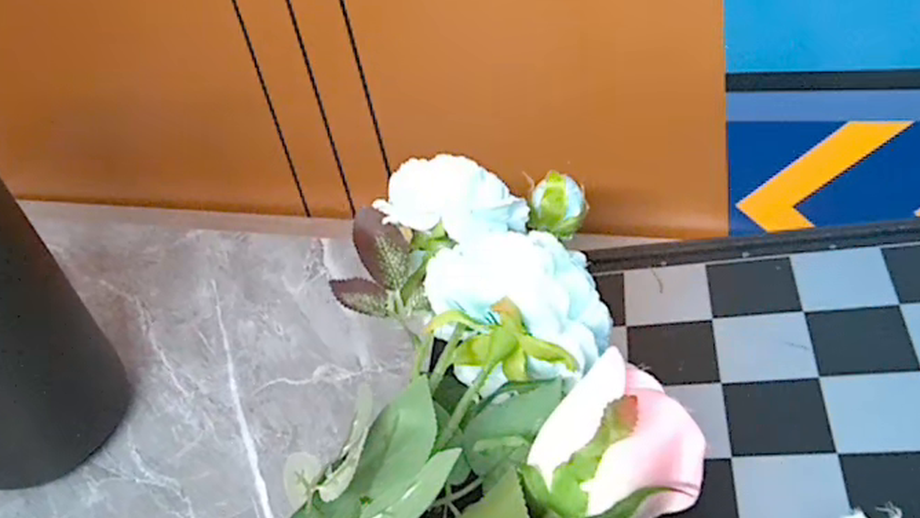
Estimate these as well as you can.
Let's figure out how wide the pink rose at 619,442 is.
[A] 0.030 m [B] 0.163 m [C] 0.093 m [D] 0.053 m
D
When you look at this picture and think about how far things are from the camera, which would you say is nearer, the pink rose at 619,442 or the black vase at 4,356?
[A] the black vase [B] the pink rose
B
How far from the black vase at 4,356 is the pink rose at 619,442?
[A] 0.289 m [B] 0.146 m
A
